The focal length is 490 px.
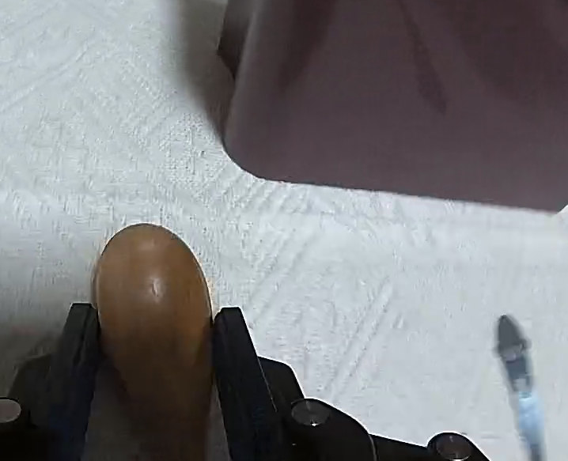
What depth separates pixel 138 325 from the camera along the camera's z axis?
112 mm

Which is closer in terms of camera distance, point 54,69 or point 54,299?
point 54,299

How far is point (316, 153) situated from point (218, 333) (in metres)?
0.07

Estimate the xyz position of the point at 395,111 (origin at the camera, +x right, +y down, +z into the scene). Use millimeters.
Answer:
(35, -35, 145)

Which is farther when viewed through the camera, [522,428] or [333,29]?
[522,428]

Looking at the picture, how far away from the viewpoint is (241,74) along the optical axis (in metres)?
0.15

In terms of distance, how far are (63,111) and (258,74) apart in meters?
0.07

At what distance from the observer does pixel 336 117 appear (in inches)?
5.74

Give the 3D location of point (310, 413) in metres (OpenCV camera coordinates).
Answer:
(0.006, 0.033, 0.085)

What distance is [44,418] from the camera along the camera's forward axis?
0.07 meters

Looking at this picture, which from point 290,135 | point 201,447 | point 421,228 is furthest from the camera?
point 421,228

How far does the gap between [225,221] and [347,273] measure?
4.4 cm

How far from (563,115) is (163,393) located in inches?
6.27

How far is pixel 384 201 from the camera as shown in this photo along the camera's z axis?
0.18 m

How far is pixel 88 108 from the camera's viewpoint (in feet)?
0.53

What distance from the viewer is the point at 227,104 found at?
0.18 meters

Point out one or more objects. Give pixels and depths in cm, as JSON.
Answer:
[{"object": "wooden spoon", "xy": [153, 299], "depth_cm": 11.4}, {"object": "small dark utensil", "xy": [518, 370], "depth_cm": 16.4}]

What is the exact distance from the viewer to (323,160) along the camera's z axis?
164 millimetres
